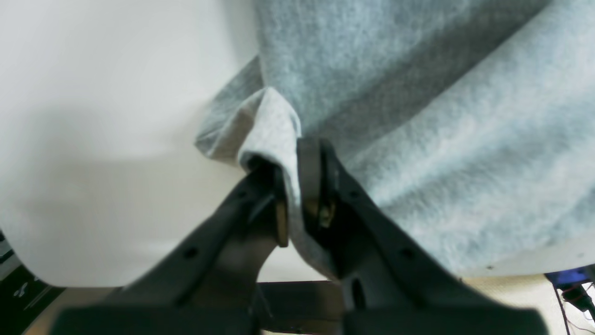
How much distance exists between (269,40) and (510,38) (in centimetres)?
11.2

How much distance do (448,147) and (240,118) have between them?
0.372 ft

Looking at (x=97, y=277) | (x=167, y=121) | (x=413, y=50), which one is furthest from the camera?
(x=97, y=277)

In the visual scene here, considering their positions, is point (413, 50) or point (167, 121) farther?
point (167, 121)

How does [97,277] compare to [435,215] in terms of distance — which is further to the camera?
[97,277]

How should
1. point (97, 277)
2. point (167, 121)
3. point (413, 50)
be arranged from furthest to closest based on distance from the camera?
point (97, 277) → point (167, 121) → point (413, 50)

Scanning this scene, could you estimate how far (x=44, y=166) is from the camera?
21.8cm

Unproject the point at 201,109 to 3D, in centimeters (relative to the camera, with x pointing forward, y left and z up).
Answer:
(15.7, 6.3, 3.8)

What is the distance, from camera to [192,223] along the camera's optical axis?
7.95 inches

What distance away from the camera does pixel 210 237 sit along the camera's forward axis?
0.210ft

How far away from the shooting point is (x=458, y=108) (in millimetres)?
124

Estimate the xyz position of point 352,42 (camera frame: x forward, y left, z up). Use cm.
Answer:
(12.2, -2.4, 6.2)

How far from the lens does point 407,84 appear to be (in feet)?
0.437

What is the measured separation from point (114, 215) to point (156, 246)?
46 mm

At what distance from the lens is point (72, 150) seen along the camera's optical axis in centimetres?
20.1

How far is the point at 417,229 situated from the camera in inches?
5.49

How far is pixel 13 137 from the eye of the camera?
21.3 cm

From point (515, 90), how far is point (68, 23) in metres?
0.255

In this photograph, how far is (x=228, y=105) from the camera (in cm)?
15.1

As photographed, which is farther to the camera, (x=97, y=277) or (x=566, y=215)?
(x=97, y=277)

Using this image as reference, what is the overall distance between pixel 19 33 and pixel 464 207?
0.307 m

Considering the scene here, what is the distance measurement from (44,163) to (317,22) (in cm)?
25.9

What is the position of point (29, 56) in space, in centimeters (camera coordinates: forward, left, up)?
(17.2, 19.1, 8.0)
